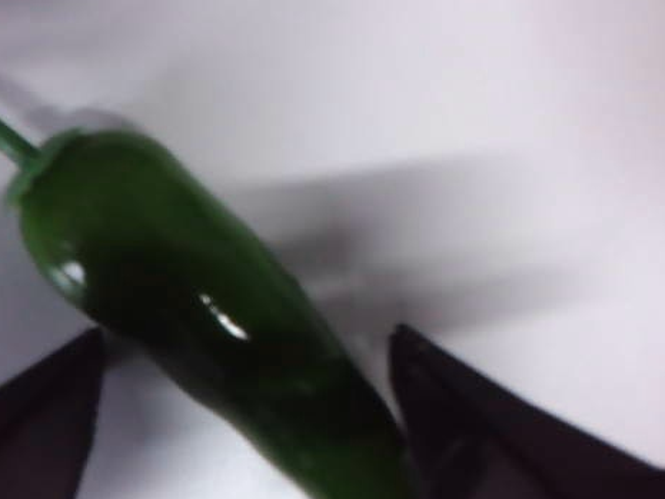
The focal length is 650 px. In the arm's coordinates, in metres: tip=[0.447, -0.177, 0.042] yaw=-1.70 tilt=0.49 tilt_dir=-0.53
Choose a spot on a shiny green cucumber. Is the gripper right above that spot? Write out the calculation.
Shiny green cucumber: pixel (195, 305)
Where the gripper would land: (246, 349)
Gap right in the image: about -0.012 m
Gap up in the image: about 0.009 m
Image right, in the arm's axes = (cos(yaw), sin(yaw)) = (cos(-1.70), sin(-1.70)) = (-0.129, -0.992)
Image up, in the arm's axes = (-sin(yaw), cos(yaw)) = (0.992, -0.129)
Move = gap right * image right + gap up * image up = -0.012 * (-0.129, -0.992) + 0.009 * (0.992, -0.129) = (0.010, 0.011) m
New position = tip + move = (0.447, -0.177) + (0.010, 0.011) = (0.457, -0.166) m
Distance to move = sqrt(0.010^2 + 0.011^2) = 0.015 m
Lined up (within 0.02 m)? 0.015 < 0.02, so yes
